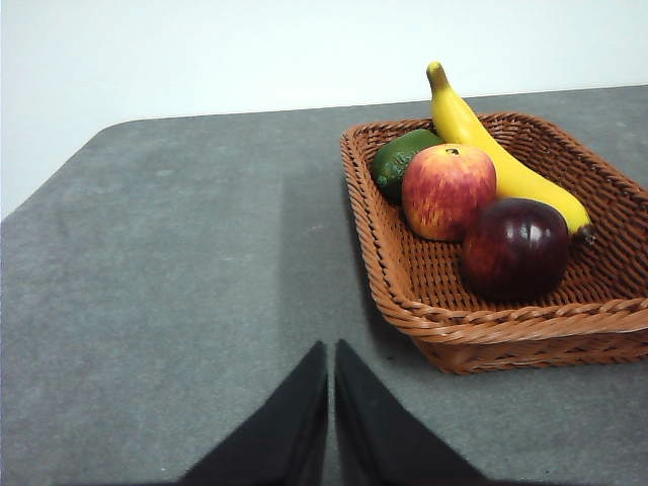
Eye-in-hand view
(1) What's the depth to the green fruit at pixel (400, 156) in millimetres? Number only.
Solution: 388
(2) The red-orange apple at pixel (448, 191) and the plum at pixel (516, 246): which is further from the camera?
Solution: red-orange apple
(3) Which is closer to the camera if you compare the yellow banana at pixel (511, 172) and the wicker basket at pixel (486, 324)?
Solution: wicker basket
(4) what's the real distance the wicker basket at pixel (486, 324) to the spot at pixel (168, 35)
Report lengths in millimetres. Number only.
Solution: 610
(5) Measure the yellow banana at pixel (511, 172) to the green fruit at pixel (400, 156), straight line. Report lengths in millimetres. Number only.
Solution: 89
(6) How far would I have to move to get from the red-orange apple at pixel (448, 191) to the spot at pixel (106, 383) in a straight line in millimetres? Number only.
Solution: 248
